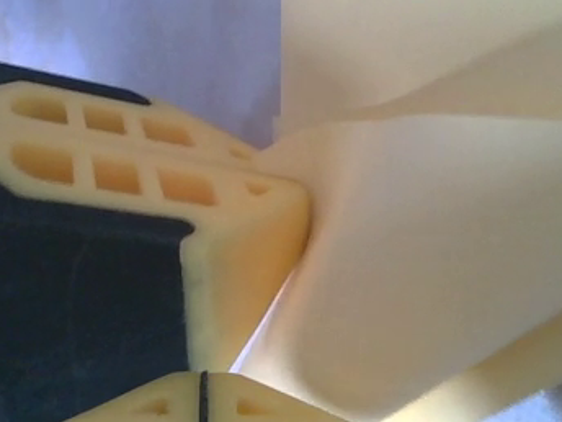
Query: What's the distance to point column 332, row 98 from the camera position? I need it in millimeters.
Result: 120
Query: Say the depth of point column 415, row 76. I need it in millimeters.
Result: 107
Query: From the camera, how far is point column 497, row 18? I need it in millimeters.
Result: 96
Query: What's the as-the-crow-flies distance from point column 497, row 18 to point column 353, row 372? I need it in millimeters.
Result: 61
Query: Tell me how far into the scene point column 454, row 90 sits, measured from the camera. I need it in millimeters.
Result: 102
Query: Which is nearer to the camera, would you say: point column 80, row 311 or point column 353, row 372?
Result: point column 80, row 311
